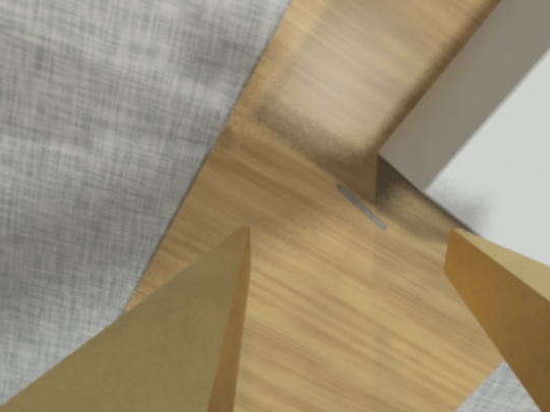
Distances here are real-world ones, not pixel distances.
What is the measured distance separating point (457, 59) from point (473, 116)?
7.2 cm

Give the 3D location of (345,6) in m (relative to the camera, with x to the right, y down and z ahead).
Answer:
(0.037, -0.106, 0.206)

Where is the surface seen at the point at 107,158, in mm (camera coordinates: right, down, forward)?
(-101, -29, 241)

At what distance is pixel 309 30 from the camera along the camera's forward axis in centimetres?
21.1

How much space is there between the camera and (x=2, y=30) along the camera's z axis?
0.722 feet

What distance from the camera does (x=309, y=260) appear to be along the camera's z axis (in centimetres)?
25.5

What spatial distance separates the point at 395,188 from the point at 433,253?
53 mm

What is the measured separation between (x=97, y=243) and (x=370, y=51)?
8.11 inches

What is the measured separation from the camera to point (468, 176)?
147 mm

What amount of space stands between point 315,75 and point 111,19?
0.374 ft

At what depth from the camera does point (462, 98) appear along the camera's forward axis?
17.0cm

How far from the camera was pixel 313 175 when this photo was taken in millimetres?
236

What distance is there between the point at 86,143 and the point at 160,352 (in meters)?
0.205

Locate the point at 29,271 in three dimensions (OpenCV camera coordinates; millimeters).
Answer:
(-165, 44, 268)

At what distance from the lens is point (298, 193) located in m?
0.240

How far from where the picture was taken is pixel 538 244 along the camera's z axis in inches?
6.09

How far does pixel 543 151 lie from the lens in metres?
0.143

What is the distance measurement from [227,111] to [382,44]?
9.4cm
